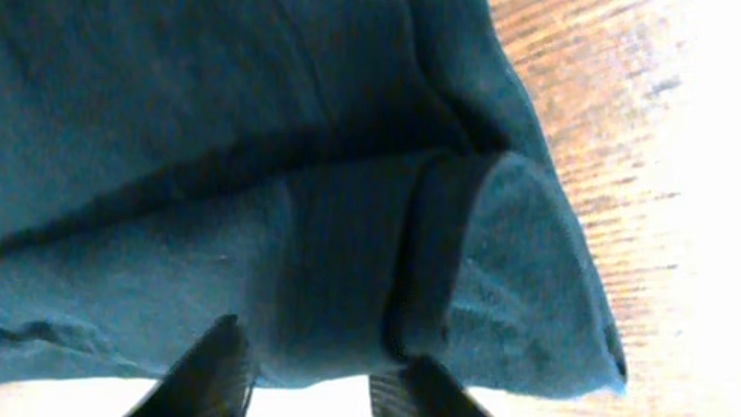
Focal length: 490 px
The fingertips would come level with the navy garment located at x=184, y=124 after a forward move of 30 millimetres.
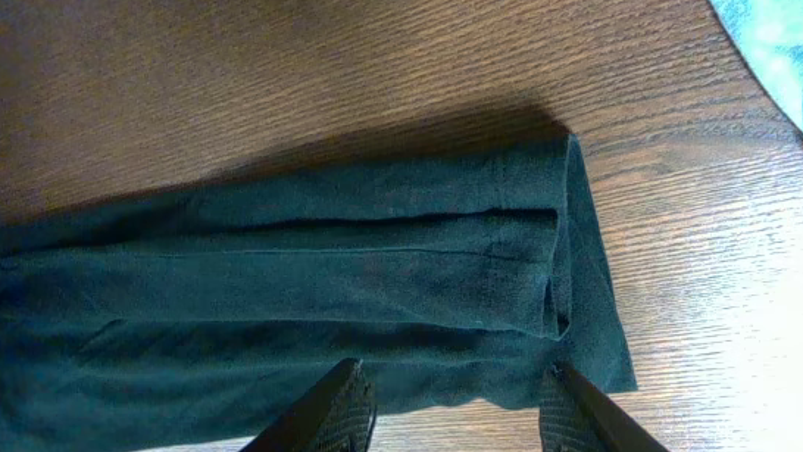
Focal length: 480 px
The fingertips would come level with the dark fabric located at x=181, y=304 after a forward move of 122 millimetres.
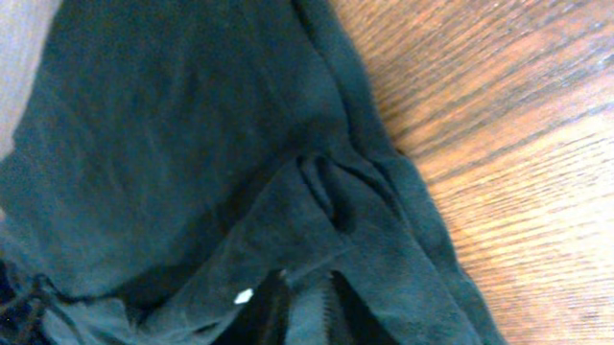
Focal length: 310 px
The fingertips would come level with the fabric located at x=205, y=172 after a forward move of 67 millimetres.
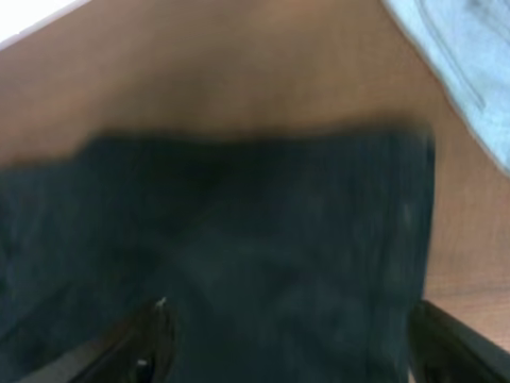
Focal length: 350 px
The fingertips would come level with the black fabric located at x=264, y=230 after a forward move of 192 millimetres.
